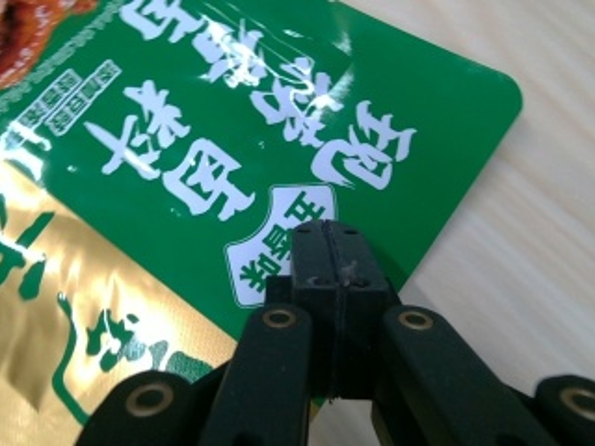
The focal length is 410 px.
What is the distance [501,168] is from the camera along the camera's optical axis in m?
0.145

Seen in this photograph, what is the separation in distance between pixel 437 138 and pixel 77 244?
5.10 inches

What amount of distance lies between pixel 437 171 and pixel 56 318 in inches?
5.33

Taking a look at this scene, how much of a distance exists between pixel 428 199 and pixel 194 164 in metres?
0.082

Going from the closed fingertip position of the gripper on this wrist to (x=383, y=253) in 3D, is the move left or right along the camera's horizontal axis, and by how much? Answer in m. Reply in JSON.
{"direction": "right", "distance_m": 0.024}

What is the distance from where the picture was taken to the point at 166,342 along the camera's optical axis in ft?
0.409

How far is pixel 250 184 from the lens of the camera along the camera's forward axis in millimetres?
139

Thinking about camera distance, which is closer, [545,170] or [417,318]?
[417,318]

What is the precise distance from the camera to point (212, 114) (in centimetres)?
14.6

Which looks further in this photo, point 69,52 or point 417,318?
point 69,52

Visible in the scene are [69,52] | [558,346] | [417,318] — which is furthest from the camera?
[69,52]

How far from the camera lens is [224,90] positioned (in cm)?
14.9

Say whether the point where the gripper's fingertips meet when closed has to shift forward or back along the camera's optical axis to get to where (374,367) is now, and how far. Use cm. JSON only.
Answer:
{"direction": "back", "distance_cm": 3.3}

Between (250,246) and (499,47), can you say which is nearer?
(250,246)

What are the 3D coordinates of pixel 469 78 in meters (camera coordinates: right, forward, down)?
(0.063, 0.150, -0.053)

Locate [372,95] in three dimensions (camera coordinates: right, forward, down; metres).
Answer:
(0.027, 0.148, -0.046)

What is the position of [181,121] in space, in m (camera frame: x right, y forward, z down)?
(-0.042, 0.145, -0.037)

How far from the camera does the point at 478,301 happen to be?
0.435 feet

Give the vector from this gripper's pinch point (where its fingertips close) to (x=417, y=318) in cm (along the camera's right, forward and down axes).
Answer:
(1.7, -3.9, 1.1)

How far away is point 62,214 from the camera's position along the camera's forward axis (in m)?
0.137

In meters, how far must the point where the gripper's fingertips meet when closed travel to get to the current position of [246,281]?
0.030

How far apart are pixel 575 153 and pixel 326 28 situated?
10.1 centimetres

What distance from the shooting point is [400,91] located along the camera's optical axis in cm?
14.8

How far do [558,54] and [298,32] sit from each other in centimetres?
9.9

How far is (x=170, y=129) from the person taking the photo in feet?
0.471

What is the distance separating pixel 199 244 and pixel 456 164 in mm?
92

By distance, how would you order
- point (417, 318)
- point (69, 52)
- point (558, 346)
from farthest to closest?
point (69, 52) > point (558, 346) > point (417, 318)
